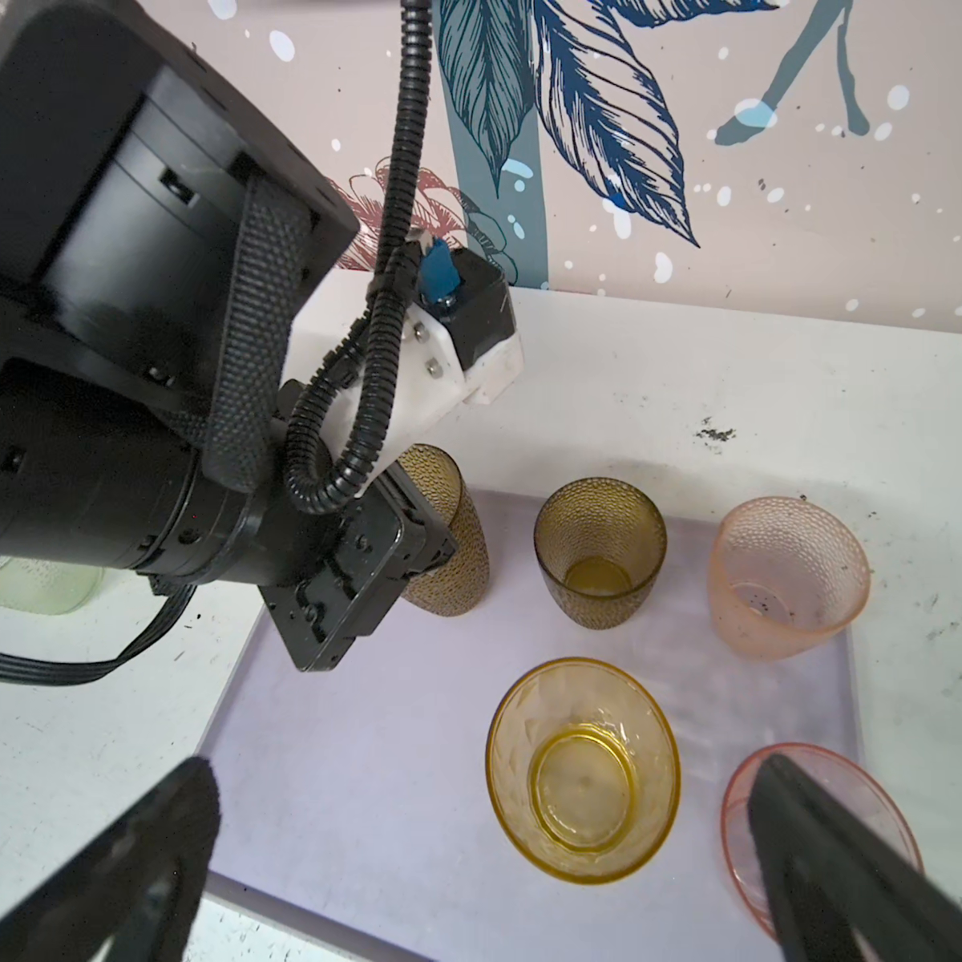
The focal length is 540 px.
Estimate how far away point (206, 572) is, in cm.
16.9
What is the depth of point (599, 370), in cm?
48.3
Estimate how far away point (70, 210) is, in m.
0.104
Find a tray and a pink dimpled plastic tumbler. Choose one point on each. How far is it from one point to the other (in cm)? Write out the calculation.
Tray: at (362, 846), depth: about 31.0 cm
Pink dimpled plastic tumbler: at (769, 539), depth: about 32.1 cm
Difference across the image: about 29.0 cm
Depth difference = 32.1 - 31.0 = 1.1 cm
Distance = sqrt(difference across the image^2 + depth difference^2) = sqrt(29.0^2 + 1.1^2) = 29.0 cm
